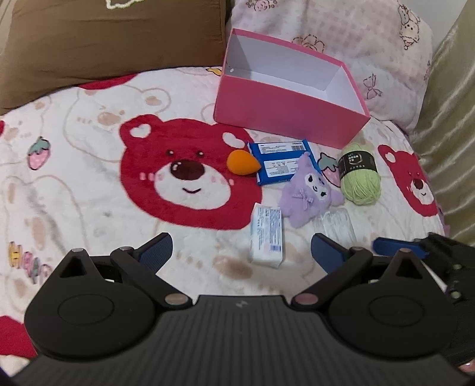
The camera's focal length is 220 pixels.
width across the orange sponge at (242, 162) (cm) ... 4.9
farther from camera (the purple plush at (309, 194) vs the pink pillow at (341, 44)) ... pink pillow
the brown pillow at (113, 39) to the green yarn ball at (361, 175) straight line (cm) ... 62.7
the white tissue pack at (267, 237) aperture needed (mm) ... 49
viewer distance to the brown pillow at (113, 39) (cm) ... 38.9
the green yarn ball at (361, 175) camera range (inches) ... 14.1
